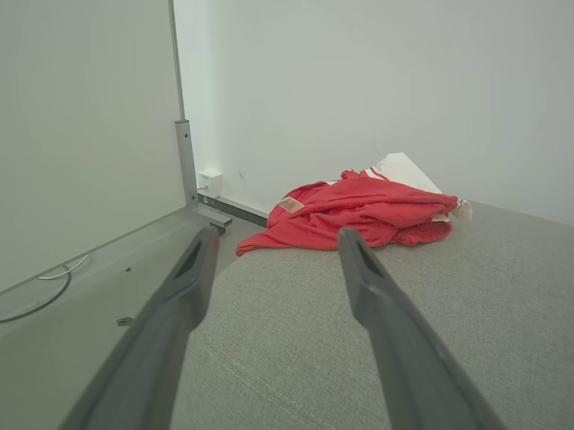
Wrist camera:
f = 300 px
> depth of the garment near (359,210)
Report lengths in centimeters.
About 35.8 cm.
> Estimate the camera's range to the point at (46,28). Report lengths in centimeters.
About 55.1 cm.
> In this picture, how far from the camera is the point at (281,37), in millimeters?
About 784 mm.
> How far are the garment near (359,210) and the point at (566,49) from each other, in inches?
About 20.5 in.
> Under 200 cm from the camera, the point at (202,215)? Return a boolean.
True
